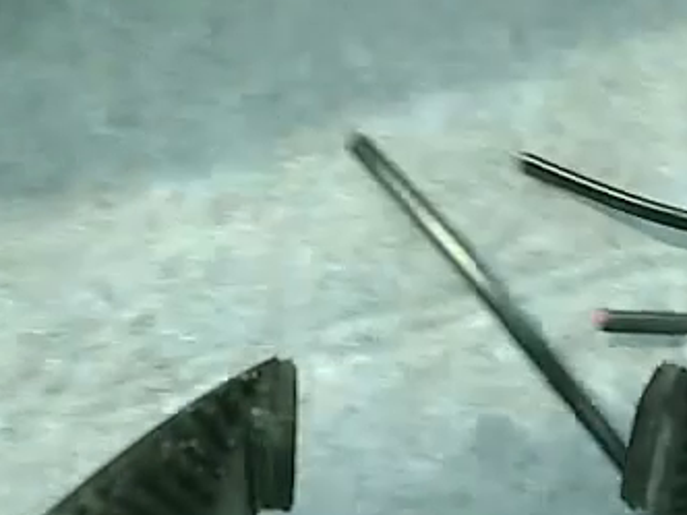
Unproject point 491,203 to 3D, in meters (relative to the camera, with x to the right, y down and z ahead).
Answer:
(0.035, -0.013, 0.219)

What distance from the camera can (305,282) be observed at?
0.726ft

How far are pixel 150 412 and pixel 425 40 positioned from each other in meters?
0.110

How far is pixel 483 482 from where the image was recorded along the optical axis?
23.1 centimetres

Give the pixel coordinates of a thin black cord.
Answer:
[479,288]

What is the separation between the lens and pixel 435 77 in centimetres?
21.4

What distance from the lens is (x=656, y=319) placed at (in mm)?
221

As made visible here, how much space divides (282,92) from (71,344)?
7.8 centimetres

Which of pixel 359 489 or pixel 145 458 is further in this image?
pixel 359 489

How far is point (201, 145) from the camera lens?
0.217m

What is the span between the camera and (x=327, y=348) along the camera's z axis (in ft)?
0.734

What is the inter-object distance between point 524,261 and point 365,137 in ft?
0.158

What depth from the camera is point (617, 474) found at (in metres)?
0.231

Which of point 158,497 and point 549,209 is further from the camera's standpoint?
point 549,209

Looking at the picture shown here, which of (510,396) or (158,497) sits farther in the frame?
(510,396)

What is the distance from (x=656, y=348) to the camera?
8.92 inches

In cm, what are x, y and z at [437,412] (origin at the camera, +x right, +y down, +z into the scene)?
(2.3, 3.8, 22.7)

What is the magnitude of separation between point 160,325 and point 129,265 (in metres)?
0.016
